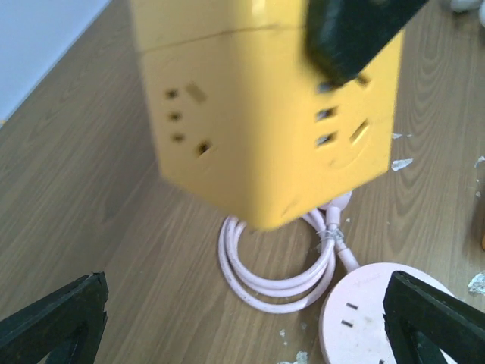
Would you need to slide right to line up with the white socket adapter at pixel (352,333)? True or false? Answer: True.
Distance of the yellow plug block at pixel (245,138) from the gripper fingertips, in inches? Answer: 2.1 inches away.
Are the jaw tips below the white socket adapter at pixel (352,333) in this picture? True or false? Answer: False.
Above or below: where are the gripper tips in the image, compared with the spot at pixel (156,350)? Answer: In the image, the gripper tips are above the spot at pixel (156,350).
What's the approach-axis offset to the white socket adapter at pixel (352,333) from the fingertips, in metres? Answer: 0.070 metres ahead.
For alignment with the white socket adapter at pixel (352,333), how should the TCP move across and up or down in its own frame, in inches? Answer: Move the gripper 3.0 inches right and 4.3 inches down.
